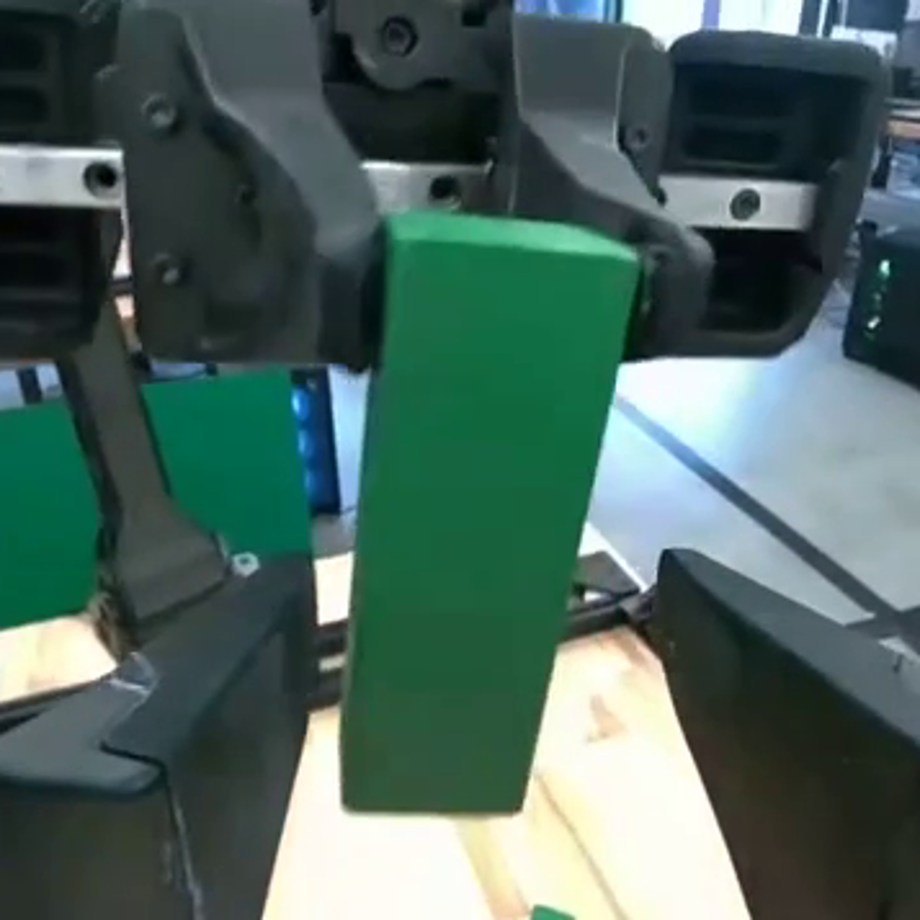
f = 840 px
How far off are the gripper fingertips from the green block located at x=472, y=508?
2.2 cm
